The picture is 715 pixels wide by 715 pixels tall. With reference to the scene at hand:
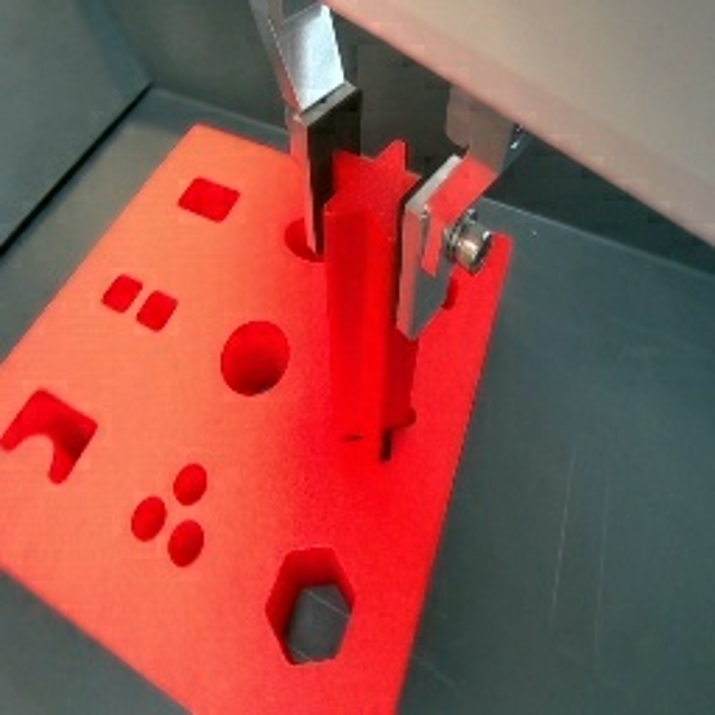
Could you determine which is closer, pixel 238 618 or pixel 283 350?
pixel 238 618

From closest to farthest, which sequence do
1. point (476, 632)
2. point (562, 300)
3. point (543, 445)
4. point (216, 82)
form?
point (476, 632) → point (543, 445) → point (562, 300) → point (216, 82)

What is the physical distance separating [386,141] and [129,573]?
0.295 m

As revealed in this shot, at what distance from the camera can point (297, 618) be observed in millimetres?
217

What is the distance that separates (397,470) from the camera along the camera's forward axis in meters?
0.198

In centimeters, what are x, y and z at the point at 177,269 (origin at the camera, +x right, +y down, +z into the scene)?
(-10.0, -3.8, 25.2)

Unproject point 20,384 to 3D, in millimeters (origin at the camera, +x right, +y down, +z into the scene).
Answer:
(-168, 10, 220)

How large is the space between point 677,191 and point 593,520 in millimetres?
214

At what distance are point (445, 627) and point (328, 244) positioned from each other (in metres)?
0.161

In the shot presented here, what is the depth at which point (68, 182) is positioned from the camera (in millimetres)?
363

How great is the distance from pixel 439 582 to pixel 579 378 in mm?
136

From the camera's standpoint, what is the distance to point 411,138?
346 millimetres

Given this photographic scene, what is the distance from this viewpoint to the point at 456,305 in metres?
0.238

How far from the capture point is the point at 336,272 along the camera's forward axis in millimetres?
135

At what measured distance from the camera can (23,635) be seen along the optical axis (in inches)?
8.49

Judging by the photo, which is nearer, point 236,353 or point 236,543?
point 236,543

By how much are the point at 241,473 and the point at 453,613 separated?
0.387 ft

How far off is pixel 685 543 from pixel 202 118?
432 millimetres

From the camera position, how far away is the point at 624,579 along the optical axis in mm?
223

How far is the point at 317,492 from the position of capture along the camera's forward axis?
0.636 ft

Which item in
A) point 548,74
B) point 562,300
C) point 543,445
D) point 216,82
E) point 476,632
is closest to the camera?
point 548,74

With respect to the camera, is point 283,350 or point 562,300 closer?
point 283,350

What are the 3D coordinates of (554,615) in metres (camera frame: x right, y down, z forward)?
(0.103, 0.097, 0.216)
